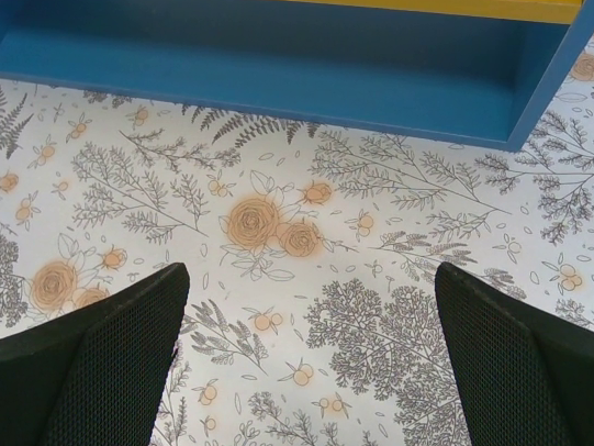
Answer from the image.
<question>The point at (x=406, y=442) and the point at (x=320, y=102): which one is nearer to the camera?</question>
<answer>the point at (x=406, y=442)</answer>
<question>The point at (x=190, y=175) and the point at (x=348, y=407): which one is nearer to the camera?</question>
<answer>the point at (x=348, y=407)</answer>
<question>The point at (x=294, y=278) and the point at (x=455, y=436): which one is nearer to the camera?</question>
<answer>the point at (x=455, y=436)</answer>
<question>The point at (x=438, y=419) closer than 5.6 inches to the lens?</question>
<answer>no</answer>
<question>Find the distance between the point at (x=320, y=102) and the point at (x=294, y=278).</question>
<answer>5.7 inches</answer>
